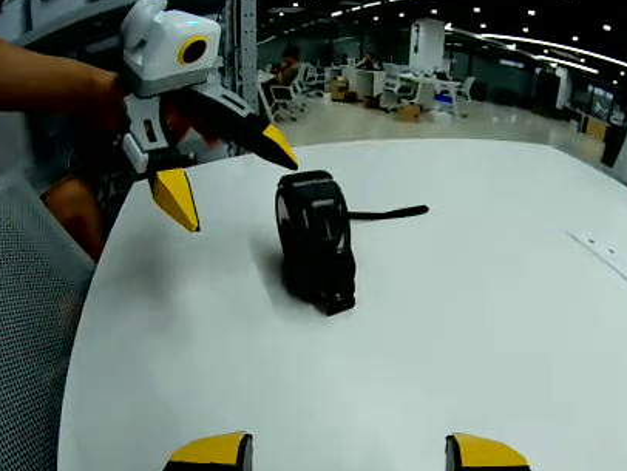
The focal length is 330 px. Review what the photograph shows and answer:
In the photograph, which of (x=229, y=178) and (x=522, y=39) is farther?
(x=522, y=39)

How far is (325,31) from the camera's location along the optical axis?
517.8cm

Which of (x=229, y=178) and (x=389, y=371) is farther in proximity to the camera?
(x=229, y=178)

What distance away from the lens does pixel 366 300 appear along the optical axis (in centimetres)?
25.3

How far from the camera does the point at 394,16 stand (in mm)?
4783

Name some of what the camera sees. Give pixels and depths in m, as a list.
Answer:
- tape measure (314, 238): 0.232 m

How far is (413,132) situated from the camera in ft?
11.673

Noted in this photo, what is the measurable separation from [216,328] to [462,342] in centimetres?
18.3

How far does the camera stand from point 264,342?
0.721 ft

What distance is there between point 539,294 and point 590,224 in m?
0.259

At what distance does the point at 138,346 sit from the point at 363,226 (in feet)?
0.832

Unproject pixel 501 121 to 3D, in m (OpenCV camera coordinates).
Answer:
(2.703, -1.798, 4.083)

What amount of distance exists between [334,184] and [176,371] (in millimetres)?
177

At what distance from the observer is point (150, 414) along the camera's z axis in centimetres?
16.7

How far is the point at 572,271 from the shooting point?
275mm

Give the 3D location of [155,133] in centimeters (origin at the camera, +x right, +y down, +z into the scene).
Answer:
(-12.8, -8.4, 23.2)

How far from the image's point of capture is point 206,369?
0.654 feet

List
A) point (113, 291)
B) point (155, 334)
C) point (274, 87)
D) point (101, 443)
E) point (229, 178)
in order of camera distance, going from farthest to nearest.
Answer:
point (274, 87) > point (229, 178) > point (113, 291) > point (155, 334) > point (101, 443)
